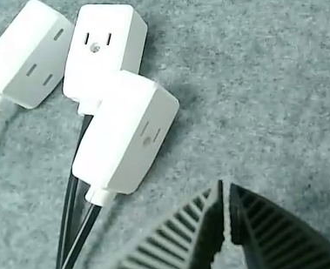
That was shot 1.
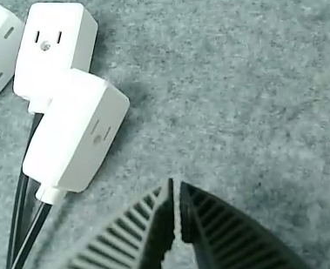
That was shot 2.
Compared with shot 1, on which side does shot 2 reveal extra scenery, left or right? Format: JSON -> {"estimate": "right"}
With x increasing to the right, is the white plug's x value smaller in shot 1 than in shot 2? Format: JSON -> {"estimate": "no"}
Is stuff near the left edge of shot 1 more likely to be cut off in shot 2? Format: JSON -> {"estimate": "yes"}
